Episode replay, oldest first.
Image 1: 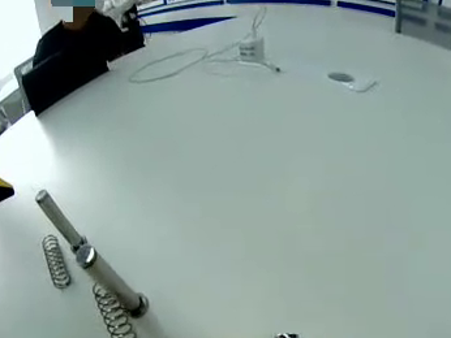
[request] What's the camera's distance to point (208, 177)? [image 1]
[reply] Roughly 9.2 inches from the viewpoint.
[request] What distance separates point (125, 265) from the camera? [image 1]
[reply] 7.0 inches or so.
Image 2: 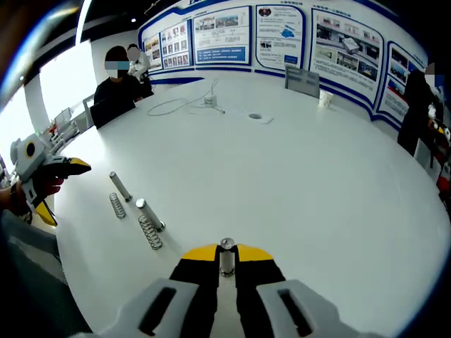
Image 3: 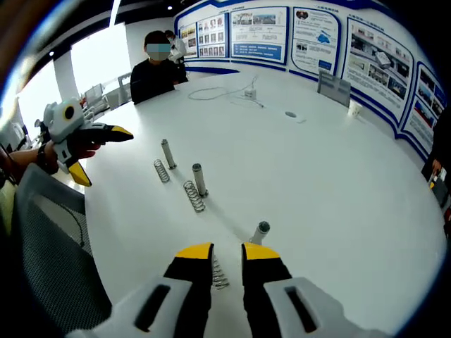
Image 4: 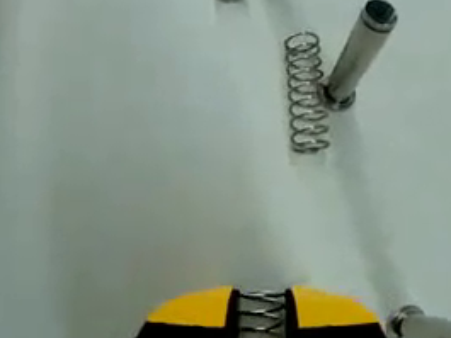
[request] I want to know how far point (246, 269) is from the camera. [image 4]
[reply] 5.2 inches from the camera.
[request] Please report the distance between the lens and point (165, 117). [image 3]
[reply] Looks like 16.2 inches.
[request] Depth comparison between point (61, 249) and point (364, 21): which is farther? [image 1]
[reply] Looks like point (364, 21).
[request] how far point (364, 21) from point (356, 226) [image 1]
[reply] About 84.3 inches.
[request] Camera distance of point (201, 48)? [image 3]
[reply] I'd say 99.6 inches.
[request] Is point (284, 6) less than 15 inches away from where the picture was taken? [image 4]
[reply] yep
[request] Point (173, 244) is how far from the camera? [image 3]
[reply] Depth: 6.5 inches.
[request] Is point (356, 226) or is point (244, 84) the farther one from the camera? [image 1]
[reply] It's point (244, 84).
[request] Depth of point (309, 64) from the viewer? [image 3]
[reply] 54.2 inches or so.
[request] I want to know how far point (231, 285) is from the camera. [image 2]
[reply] Around 4.9 inches.
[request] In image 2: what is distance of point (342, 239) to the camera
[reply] Around 5.8 inches.
